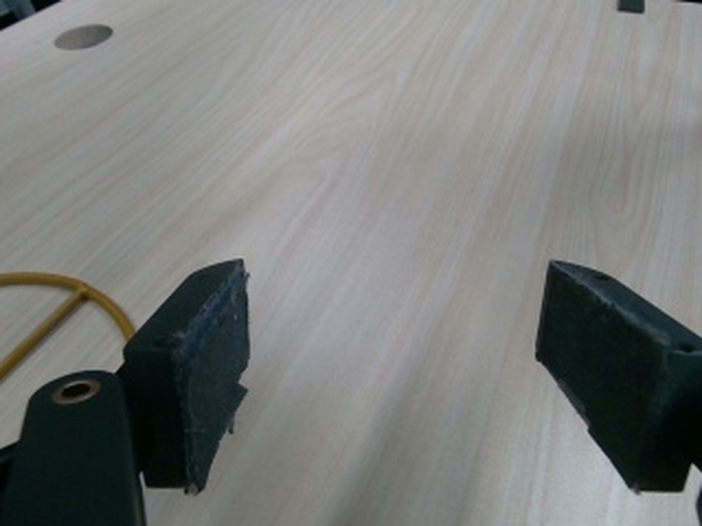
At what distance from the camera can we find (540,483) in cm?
17.1

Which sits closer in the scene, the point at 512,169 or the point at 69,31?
the point at 512,169

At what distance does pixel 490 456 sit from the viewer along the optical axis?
0.583 feet

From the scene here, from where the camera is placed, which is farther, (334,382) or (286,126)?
(286,126)

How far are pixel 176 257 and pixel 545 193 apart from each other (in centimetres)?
20.5

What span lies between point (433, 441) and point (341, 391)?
0.137 ft

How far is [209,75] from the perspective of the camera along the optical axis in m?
0.369

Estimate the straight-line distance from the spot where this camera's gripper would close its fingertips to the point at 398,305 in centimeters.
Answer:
11.1

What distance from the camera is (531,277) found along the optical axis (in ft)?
0.758

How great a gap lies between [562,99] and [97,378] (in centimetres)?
34.5

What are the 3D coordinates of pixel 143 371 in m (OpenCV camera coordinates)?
(-0.030, 0.016, 0.069)

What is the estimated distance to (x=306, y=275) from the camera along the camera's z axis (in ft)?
0.779

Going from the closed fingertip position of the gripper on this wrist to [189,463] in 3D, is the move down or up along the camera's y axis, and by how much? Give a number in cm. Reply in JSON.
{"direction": "down", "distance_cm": 2.3}

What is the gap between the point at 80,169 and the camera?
29.8 centimetres

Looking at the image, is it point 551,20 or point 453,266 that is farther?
point 551,20

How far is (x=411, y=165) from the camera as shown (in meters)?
0.289

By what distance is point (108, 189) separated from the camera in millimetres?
285

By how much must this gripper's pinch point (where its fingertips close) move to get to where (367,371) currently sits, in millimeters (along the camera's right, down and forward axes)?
(-3, 39, 89)

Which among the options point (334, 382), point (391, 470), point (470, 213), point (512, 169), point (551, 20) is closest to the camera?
point (391, 470)

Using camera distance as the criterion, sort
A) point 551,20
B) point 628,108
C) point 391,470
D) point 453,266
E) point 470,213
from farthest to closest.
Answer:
1. point 551,20
2. point 628,108
3. point 470,213
4. point 453,266
5. point 391,470

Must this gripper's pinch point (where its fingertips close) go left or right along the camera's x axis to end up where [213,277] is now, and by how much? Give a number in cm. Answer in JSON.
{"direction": "left", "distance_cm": 3.6}

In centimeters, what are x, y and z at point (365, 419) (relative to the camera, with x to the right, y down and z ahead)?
(0.6, 6.2, 18.9)

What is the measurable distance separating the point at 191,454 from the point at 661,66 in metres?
0.420

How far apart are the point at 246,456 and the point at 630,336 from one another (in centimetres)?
14.8

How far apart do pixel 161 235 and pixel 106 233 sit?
3.2 cm

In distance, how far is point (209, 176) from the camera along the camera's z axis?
11.40 inches

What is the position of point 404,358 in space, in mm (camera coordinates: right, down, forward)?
(23, 41, 206)
